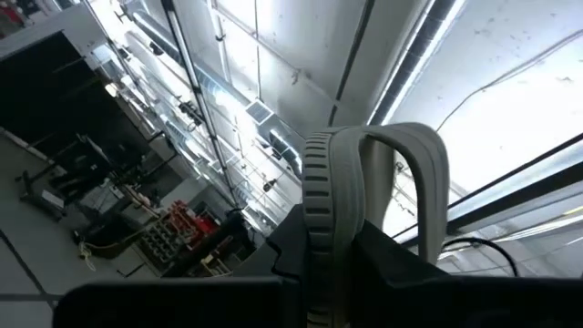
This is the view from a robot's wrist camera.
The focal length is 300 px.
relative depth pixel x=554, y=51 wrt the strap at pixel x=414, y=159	5.1 feet
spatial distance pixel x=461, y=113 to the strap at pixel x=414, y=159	8.4 feet
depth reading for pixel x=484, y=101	6.9 feet
